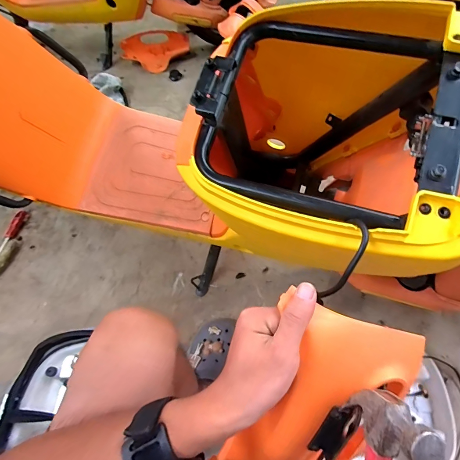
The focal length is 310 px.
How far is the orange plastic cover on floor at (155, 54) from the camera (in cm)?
134.7
